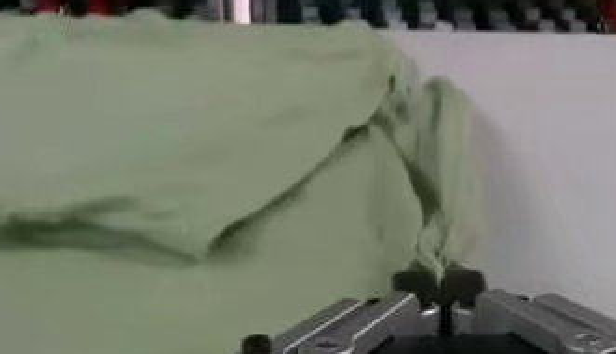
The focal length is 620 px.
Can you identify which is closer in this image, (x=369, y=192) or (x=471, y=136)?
(x=369, y=192)

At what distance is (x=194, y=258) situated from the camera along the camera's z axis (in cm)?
27.6

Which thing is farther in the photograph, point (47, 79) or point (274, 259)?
point (47, 79)

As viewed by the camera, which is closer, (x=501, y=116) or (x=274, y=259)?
(x=274, y=259)

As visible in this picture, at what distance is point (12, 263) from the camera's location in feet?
0.929

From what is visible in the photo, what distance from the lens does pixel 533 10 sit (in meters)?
1.151

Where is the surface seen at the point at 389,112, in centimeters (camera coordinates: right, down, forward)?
(4.8, -3.7, 35.2)

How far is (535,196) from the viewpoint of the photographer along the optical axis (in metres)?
0.311

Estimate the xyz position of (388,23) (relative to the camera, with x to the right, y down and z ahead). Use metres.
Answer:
(0.141, -0.269, 1.065)

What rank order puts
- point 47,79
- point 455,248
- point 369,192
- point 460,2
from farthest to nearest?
point 460,2, point 47,79, point 369,192, point 455,248

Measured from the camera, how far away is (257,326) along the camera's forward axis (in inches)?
10.57

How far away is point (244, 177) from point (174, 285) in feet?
0.225

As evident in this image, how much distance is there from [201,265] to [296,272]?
0.040m

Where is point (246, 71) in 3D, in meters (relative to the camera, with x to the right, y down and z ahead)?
(-0.039, -0.070, 0.420)

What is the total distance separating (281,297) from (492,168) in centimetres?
13.8

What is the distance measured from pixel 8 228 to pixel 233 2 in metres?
0.653

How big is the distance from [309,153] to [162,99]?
11.5cm

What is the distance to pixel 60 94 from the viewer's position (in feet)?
1.312

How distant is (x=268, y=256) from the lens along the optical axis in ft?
0.916

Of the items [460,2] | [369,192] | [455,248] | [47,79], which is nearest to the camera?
[455,248]

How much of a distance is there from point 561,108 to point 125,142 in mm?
265

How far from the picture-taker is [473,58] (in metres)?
0.447

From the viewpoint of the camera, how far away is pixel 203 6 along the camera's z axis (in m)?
1.161
